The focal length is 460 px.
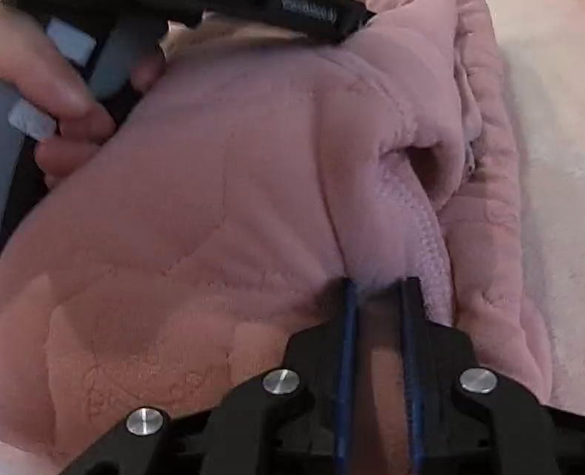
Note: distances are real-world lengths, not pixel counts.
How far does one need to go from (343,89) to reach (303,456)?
97 mm

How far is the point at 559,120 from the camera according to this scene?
179mm

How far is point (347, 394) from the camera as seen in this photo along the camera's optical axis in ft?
0.267

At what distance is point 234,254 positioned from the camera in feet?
0.372

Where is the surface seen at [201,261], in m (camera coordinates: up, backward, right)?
(-0.006, -0.114, -0.023)

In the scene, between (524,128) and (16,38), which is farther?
(524,128)

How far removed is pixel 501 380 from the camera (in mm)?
75

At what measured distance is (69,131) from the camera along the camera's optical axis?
0.475 ft

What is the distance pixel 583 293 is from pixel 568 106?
103mm

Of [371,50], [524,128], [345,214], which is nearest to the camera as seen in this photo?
[345,214]

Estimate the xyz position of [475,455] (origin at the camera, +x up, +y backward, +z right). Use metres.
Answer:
(-0.037, -0.066, 0.028)

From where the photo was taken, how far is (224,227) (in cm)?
11.5

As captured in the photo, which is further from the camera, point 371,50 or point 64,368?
point 371,50

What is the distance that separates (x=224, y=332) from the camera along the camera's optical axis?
108 millimetres

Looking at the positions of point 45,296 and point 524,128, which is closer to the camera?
point 45,296

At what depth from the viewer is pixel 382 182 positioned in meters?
0.112

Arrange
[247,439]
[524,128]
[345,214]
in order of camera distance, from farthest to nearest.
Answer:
[524,128], [345,214], [247,439]

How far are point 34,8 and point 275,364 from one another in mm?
127

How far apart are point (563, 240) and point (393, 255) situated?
80 millimetres

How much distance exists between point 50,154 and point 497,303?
155 mm

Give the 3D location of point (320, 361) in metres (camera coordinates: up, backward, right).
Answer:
(-0.025, -0.089, 0.005)

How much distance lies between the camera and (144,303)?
113 mm

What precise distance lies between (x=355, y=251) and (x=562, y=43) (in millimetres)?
208
